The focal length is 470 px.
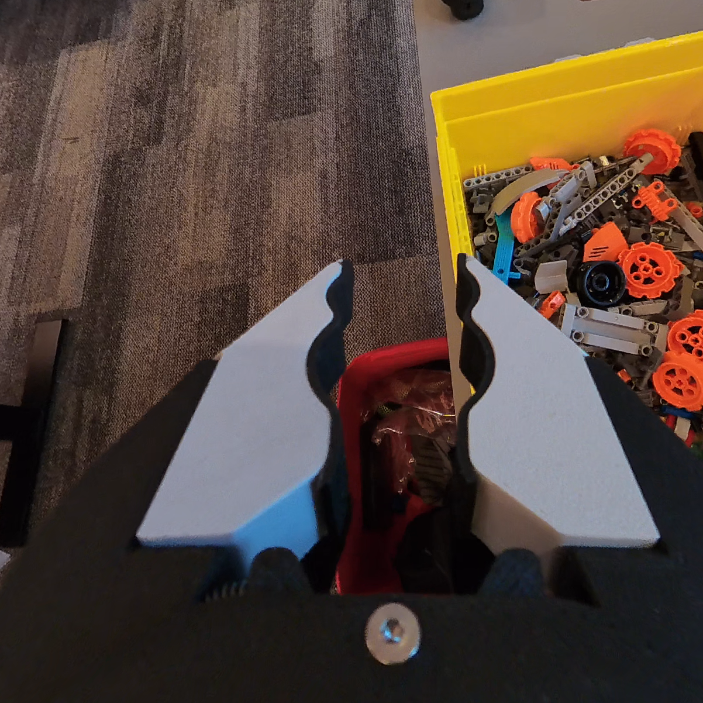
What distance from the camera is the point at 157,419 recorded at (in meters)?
0.088

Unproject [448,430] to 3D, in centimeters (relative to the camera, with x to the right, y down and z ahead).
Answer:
(16.2, 12.3, 76.1)

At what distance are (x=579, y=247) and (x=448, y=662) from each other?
32.9 cm

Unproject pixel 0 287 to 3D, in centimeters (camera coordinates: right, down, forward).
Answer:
(-100.7, -20.2, 150.4)

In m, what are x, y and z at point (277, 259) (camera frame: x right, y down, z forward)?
(-0.185, -0.251, 1.256)

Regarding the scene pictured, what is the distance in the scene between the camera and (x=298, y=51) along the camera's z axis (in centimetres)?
139.8

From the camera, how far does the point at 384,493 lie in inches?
34.21

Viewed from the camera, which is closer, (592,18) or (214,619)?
(214,619)

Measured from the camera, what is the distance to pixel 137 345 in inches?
52.01

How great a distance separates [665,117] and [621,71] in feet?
0.212

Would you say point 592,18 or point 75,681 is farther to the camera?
point 592,18

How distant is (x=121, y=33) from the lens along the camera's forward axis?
5.378ft

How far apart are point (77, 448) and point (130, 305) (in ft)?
1.242

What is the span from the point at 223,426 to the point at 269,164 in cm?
138.2

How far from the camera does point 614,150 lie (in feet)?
1.087

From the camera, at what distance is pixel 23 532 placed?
1282mm

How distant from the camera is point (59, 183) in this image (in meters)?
1.542

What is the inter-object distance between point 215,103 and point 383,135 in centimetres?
56.9

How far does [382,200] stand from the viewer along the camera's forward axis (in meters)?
1.202

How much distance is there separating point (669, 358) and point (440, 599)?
11.56 inches
